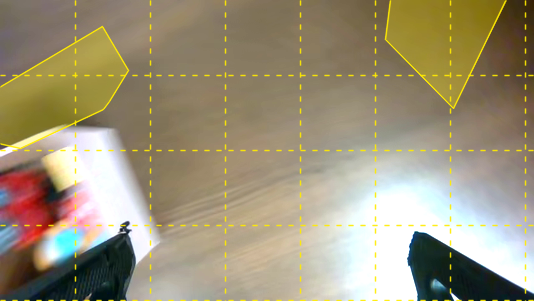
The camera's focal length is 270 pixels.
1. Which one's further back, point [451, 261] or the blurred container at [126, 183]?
blurred container at [126, 183]
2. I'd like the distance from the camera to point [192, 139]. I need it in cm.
40.1
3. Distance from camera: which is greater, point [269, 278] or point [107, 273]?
point [269, 278]
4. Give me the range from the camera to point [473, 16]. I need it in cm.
39.3
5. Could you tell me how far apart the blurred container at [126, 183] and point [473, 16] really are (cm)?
56.4
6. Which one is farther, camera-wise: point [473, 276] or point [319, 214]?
point [319, 214]
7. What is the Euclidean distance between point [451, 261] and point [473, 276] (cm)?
0.8
